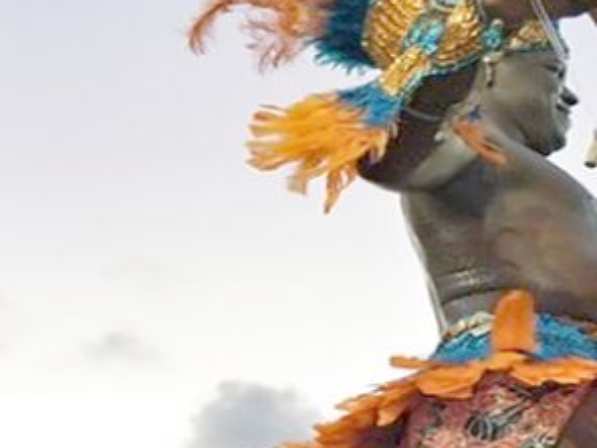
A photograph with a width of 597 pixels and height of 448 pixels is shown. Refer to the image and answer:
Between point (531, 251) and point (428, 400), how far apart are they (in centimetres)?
39

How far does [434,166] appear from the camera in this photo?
229cm

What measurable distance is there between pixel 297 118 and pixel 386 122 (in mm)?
194

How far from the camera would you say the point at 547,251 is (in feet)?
7.73

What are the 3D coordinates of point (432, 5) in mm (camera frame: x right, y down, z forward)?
(257, -433, 2398)

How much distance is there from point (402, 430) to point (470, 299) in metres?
0.29

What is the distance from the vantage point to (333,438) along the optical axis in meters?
2.23

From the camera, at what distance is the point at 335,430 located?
2223 millimetres

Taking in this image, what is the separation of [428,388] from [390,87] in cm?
58

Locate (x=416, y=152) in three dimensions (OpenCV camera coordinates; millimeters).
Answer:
(215, -134, 2272)

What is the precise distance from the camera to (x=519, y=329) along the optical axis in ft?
6.90

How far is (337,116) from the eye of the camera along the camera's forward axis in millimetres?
2249

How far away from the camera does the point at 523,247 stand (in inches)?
92.4

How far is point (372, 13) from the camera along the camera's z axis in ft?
8.40

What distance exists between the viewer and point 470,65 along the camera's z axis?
2.29 m

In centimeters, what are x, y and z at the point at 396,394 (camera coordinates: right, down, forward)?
(17, 31, 216)
